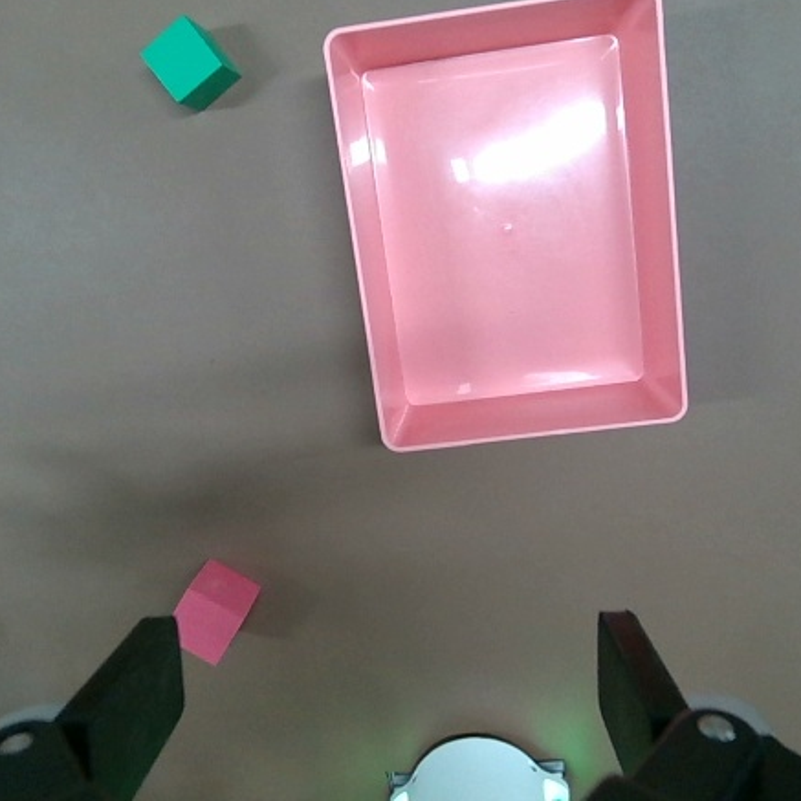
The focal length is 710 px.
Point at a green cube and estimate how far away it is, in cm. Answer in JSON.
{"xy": [186, 59], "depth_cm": 56.2}
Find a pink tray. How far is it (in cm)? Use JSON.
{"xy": [503, 131], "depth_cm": 60.7}
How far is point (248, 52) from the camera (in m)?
0.606
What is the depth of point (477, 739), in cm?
72.8
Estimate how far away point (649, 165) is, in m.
0.556
